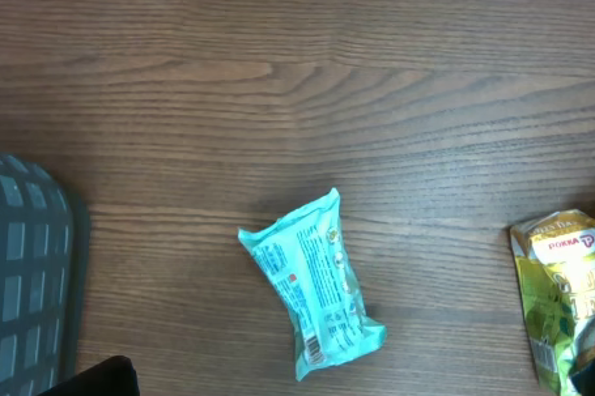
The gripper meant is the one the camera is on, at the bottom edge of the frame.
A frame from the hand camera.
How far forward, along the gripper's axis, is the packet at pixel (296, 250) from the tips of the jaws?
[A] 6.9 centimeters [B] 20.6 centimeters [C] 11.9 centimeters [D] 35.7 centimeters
B

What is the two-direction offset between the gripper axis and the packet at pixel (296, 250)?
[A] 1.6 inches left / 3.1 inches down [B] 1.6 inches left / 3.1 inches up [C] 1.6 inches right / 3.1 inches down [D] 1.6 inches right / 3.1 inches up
A

